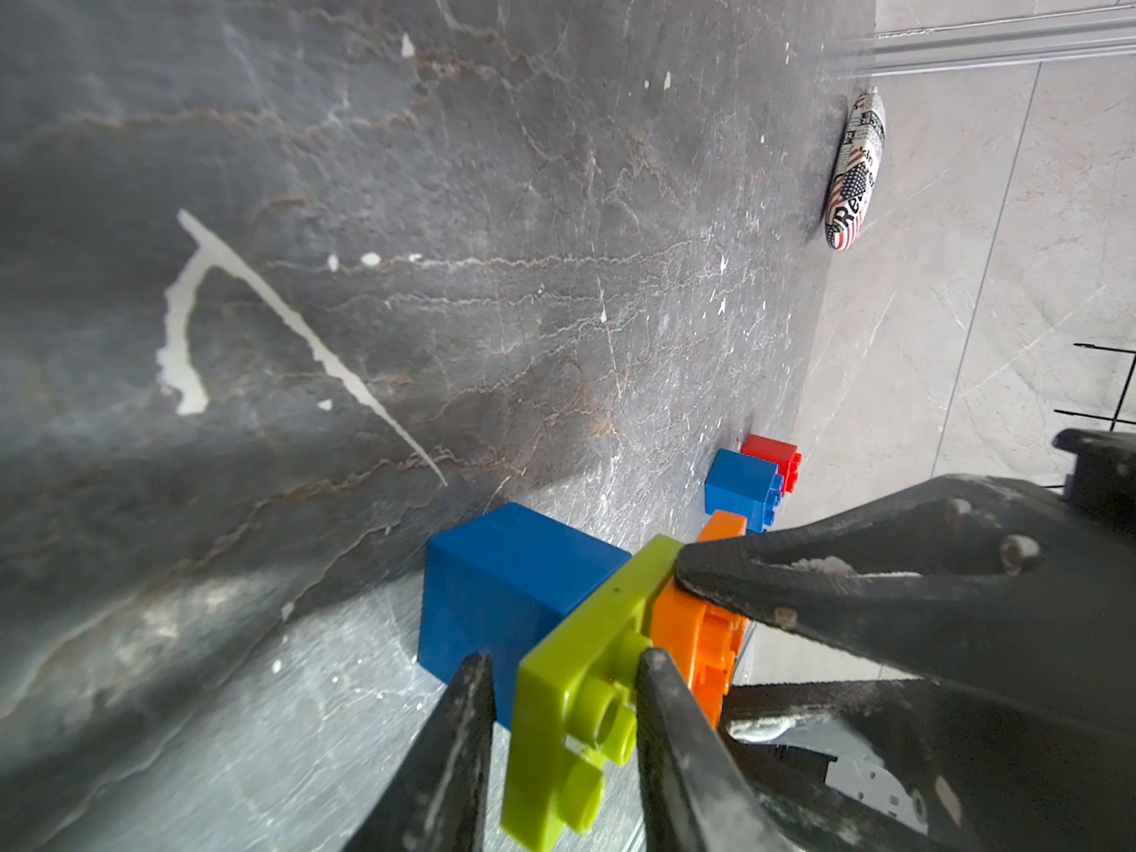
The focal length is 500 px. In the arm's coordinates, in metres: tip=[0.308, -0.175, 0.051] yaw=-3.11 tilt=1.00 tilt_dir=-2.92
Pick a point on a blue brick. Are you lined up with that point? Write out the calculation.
Blue brick: at (512, 570)
Where the gripper would land, going straight down: (474, 636)
Offset right in the picture ≈ 0.009 m
Offset up in the picture ≈ 0.012 m
Picture right, in the arm's axes = (cos(yaw), sin(yaw)) = (cos(-3.11), sin(-3.11)) = (-1.000, -0.032)
Picture up, in the arm's axes = (-sin(yaw), cos(yaw)) = (0.032, -1.000)
Move = offset right · picture right + offset up · picture up = 0.009 · (-1.000, -0.032) + 0.012 · (0.032, -1.000) = (-0.009, -0.012) m
Target = tip + move = (0.308, -0.175) + (-0.009, -0.012) = (0.299, -0.187) m
Length of the move = √((-0.009)² + (-0.012)²) = 0.015 m
Lined up (within 0.02 m)? 0.015 < 0.02, so yes
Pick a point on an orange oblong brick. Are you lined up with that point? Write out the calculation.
Orange oblong brick: at (700, 632)
Where the gripper would land, going straight down: (474, 636)
Offset right in the picture ≈ 0.025 m
Offset up in the picture ≈ 0.002 m
Picture right, in the arm's axes = (cos(yaw), sin(yaw)) = (cos(-3.11), sin(-3.11)) = (-1.000, -0.032)
Picture up, in the arm's axes = (-sin(yaw), cos(yaw)) = (0.032, -1.000)
Move = offset right · picture right + offset up · picture up = 0.025 · (-1.000, -0.032) + 0.002 · (0.032, -1.000) = (-0.025, -0.003) m
Target = tip + move = (0.308, -0.175) + (-0.025, -0.003) = (0.283, -0.178) m
Length of the move = √((-0.025)² + (-0.003)²) = 0.025 m
Lined up (within 0.02 m)? 0.025 ≥ 0.02, so no
